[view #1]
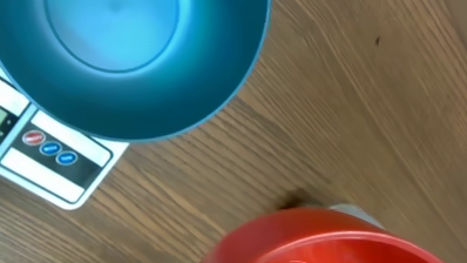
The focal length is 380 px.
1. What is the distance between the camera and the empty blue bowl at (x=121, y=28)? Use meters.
0.270 m
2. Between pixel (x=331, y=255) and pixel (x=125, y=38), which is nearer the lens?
Pixel (x=331, y=255)
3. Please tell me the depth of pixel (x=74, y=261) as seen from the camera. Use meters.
0.319 m
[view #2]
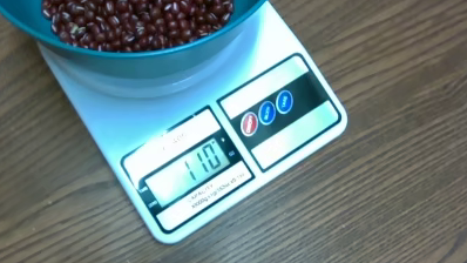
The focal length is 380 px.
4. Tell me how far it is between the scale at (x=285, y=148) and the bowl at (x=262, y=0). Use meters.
0.104 m
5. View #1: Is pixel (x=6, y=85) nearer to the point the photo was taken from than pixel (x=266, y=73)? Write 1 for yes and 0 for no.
1
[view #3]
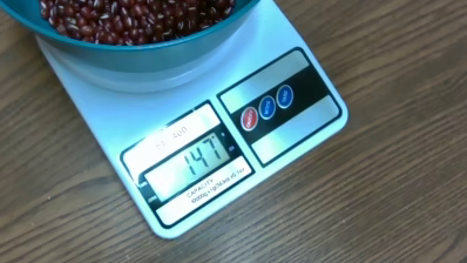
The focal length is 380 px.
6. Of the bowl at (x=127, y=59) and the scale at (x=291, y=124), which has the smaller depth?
The bowl
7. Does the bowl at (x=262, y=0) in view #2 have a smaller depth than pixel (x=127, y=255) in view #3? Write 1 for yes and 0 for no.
1
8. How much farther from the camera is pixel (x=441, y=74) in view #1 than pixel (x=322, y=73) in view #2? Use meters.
0.230 m
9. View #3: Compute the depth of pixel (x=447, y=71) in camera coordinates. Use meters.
0.303 m
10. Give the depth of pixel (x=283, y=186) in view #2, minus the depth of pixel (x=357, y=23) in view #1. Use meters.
-0.170 m
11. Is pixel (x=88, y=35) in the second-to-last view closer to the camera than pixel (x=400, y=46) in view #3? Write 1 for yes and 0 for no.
1
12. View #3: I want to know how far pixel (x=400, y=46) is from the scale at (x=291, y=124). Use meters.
0.115 m
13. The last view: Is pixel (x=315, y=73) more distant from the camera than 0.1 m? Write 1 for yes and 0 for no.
1
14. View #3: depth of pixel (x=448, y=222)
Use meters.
0.269 m
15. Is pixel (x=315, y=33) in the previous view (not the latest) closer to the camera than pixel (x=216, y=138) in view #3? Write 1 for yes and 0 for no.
0
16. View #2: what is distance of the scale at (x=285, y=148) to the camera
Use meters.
0.252 m
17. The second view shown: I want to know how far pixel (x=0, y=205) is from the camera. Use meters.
0.230 m
